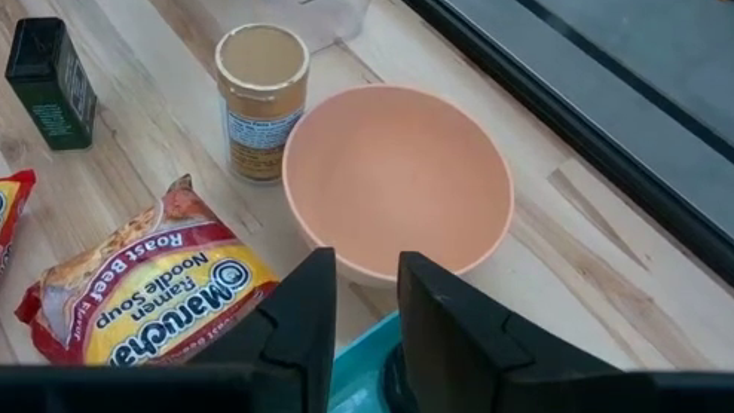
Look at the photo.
The straight-line distance between the point at (471, 112) and the teal cup at pixel (354, 391) is 10.7 inches.
When the point at (471, 112) and the teal cup at pixel (354, 391) are compared by distance to the camera, the closer is the teal cup at pixel (354, 391).
The picture puts the point at (40, 357) at a depth of 11.1 inches.
The distance between the lens and the point at (110, 326) is 9.8 inches.
The distance from the camera to the point at (437, 303) is 3.1 inches.
